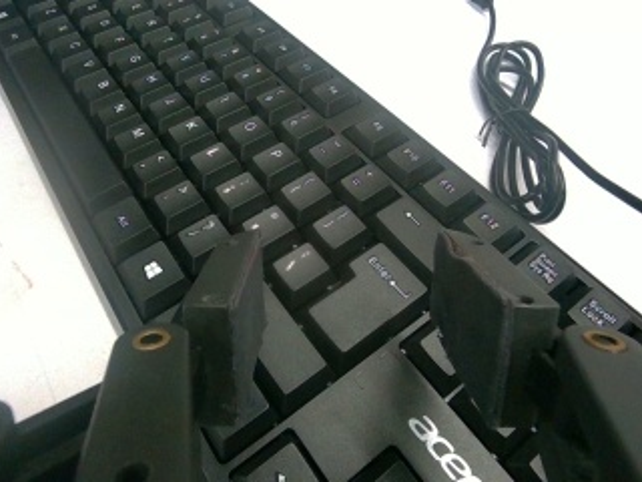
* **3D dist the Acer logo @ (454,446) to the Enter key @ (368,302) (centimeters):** 4.4
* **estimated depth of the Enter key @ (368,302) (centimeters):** 13.0
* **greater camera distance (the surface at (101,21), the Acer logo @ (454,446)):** surface at (101,21)
